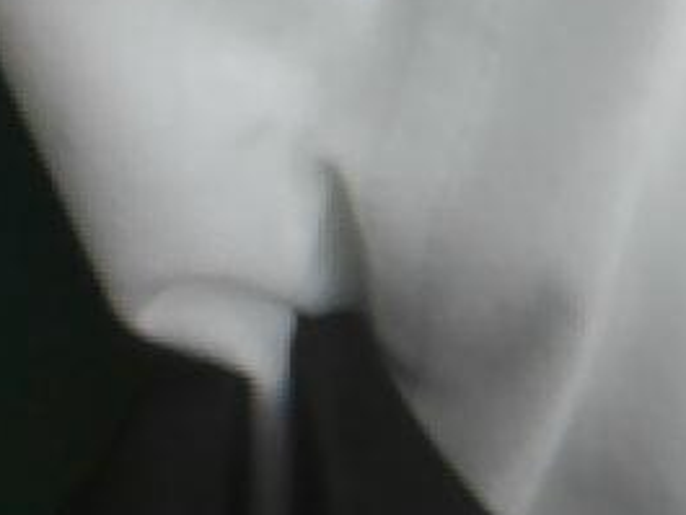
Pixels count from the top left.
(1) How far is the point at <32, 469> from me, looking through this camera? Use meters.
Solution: 0.13
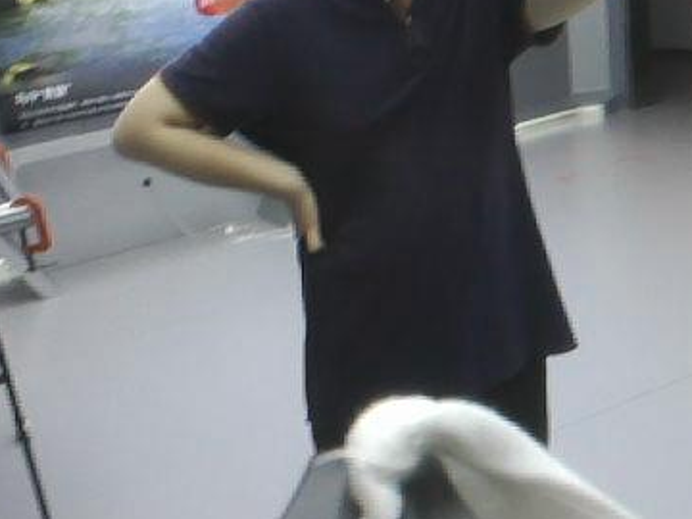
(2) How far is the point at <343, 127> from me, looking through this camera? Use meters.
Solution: 1.18
